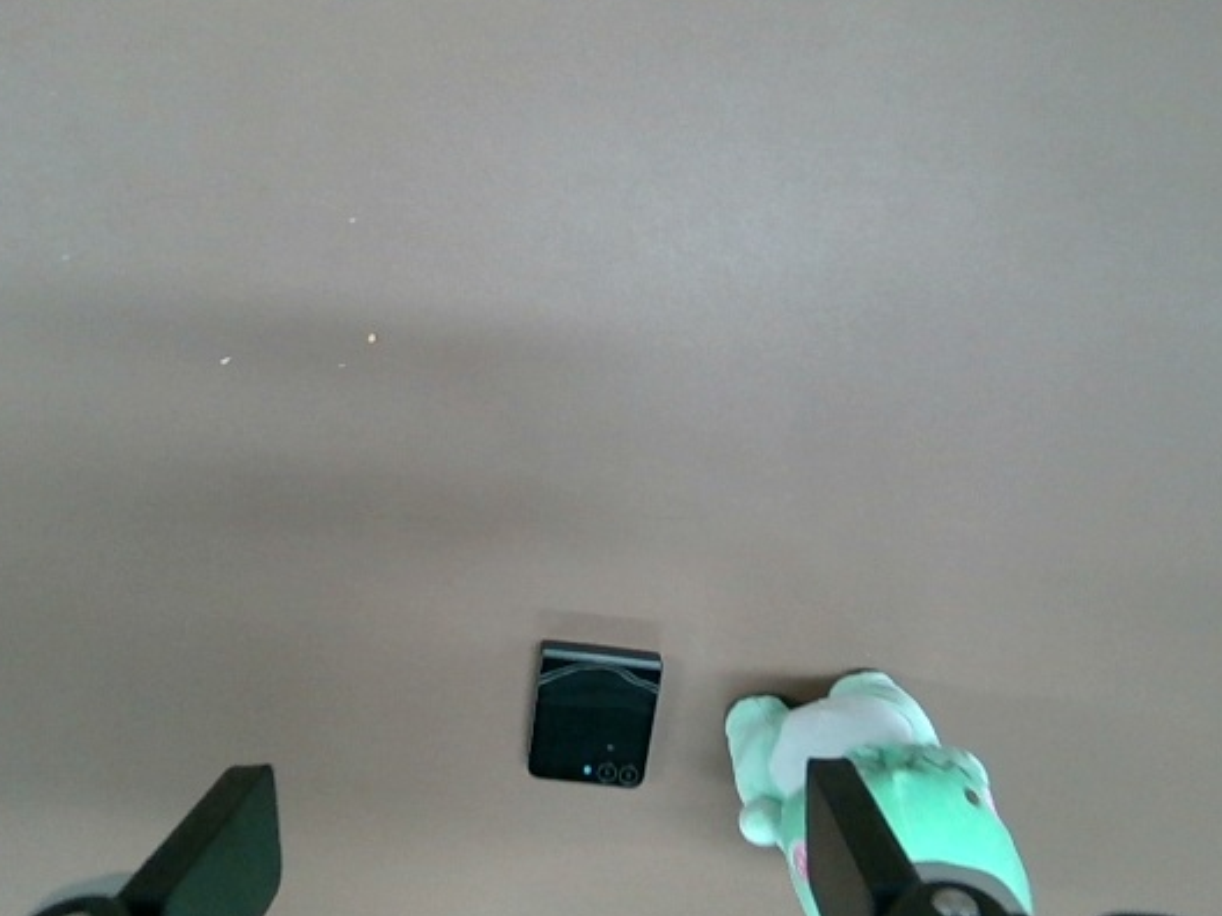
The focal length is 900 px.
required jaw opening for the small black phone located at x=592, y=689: 6.9 centimeters
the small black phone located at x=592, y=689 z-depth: 52.0 centimeters
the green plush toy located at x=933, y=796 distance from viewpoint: 37.7 centimeters
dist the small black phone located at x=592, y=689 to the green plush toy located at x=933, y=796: 20.4 centimeters
